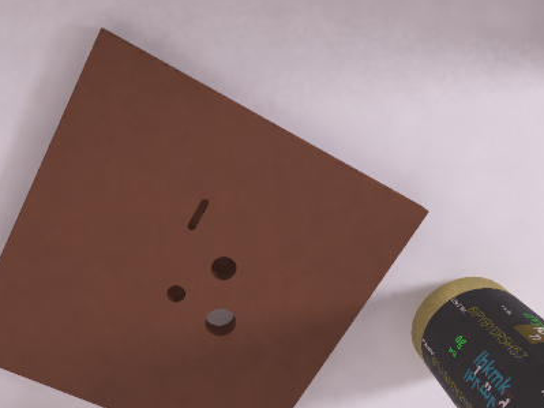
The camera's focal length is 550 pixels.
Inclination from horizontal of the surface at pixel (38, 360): 0 degrees
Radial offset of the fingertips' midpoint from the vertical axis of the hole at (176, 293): 0.019 m
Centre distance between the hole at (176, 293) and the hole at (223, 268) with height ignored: 0.029 m
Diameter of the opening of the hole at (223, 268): 0.014 m
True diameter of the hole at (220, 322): 0.017 m
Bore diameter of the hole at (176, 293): 0.010 m
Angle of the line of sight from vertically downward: 19 degrees
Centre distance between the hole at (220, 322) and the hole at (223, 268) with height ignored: 0.032 m
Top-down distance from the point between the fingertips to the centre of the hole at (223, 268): 0.018 m
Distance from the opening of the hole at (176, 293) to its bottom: 0.006 m
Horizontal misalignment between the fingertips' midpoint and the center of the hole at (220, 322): 0.039 m
